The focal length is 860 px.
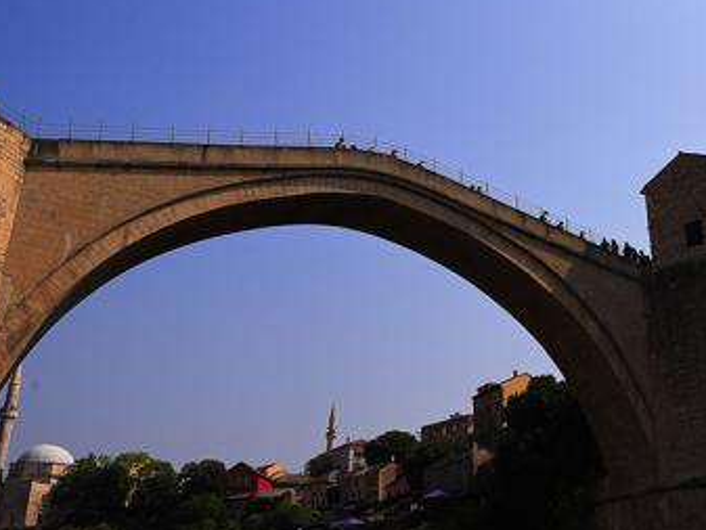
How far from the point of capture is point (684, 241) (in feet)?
79.5

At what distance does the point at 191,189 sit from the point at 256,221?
7.63ft

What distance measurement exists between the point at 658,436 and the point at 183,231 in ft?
45.4

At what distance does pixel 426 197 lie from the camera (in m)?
22.6

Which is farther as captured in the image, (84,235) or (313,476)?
(313,476)

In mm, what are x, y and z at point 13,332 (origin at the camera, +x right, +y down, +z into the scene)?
(-6026, 1201, 16687)

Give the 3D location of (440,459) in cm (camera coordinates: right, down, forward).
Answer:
(561, 1202, 5305)

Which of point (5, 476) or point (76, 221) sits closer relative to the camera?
point (76, 221)

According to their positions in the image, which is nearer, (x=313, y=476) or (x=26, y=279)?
(x=26, y=279)

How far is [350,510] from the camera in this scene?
57.2m

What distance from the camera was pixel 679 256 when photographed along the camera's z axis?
24.2 metres

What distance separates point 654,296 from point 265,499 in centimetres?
3924

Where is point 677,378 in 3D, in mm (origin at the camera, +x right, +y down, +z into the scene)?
(9133, 3184, 23117)

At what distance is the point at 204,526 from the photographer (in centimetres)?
5067

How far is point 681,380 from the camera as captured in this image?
75.5ft

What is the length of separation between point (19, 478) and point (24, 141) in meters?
65.5

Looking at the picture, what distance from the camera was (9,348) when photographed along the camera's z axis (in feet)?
54.4

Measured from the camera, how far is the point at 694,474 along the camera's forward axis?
21893mm

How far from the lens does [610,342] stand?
23813mm

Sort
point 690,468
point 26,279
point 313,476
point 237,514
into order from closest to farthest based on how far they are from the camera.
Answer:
point 26,279 → point 690,468 → point 237,514 → point 313,476

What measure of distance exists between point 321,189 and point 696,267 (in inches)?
433

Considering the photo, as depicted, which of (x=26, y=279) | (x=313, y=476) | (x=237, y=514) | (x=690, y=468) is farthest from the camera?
(x=313, y=476)

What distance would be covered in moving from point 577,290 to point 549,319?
4.25 feet
